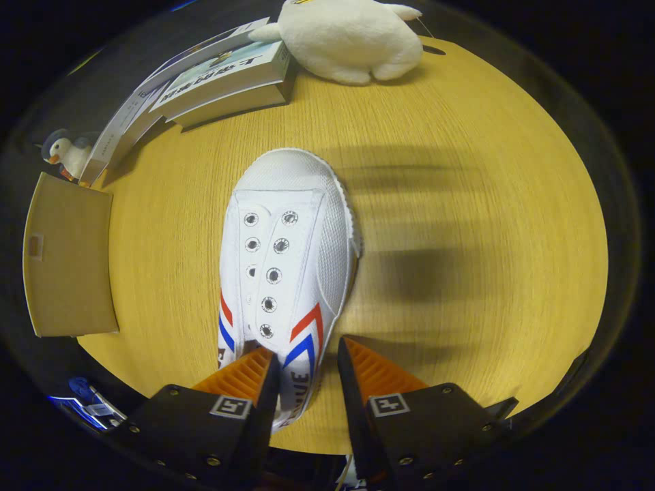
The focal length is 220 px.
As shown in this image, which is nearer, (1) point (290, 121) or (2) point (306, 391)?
(2) point (306, 391)

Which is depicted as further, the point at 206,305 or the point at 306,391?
the point at 206,305

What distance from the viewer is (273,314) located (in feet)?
0.394

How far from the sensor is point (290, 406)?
0.111 m

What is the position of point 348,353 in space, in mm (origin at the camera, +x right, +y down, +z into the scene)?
(14, 74, 119)

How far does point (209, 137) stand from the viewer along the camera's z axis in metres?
0.217

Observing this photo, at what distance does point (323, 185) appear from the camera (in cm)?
12.7

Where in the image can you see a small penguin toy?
(63, 153)

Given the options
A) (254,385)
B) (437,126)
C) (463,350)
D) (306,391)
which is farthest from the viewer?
(437,126)

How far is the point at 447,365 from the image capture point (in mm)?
138

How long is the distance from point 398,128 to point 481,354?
0.239 metres

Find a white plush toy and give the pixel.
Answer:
[348,37]

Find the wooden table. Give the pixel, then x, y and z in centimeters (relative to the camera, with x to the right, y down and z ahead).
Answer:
(482,273), at (12.2, 2.3, 14.5)

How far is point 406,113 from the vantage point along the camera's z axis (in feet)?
0.571

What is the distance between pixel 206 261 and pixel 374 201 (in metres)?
0.163

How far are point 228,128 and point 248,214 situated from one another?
172 millimetres

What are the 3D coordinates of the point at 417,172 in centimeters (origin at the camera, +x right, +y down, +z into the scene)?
(7.4, -6.8, 16.5)

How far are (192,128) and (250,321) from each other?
0.985 ft

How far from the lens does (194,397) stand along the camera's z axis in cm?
5.7

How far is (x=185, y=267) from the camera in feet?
0.643

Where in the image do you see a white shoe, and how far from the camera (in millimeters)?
[284, 273], 121 millimeters
